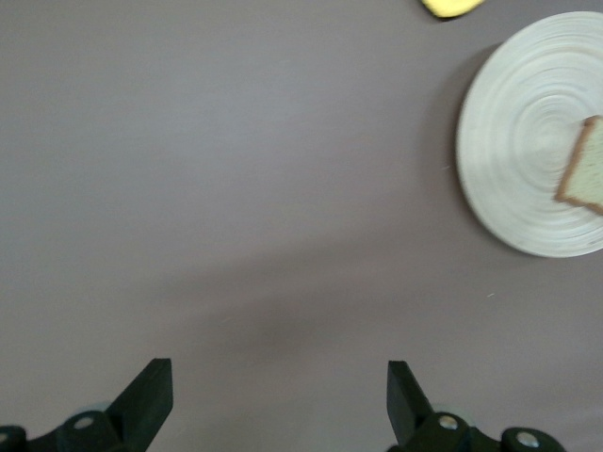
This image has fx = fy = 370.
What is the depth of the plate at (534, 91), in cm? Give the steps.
True size ≈ 28.5 cm
Edges: (529, 25), (529, 252)
Size in the image = 252 - 25 = 227 px
Distance = focal length * true size / size in the image = 370 * 28.5 / 227 = 46.5 cm
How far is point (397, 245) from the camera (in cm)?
47.6
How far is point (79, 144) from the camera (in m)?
0.409
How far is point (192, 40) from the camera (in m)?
0.410
